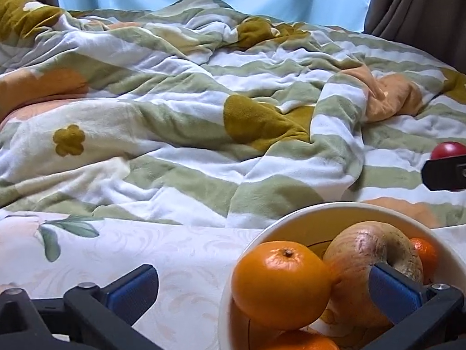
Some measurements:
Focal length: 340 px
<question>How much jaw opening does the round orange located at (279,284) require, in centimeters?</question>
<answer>I'd put it at 5.4 cm.</answer>
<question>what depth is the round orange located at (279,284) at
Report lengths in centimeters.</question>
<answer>17.4 cm, roughly.</answer>
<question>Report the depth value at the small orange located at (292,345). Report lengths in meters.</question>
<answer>Looks like 0.167 m.</answer>
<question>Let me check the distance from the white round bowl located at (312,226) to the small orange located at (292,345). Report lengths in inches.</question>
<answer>Looks like 4.0 in.</answer>
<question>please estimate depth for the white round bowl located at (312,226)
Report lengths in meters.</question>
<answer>It's roughly 0.250 m from the lens.</answer>
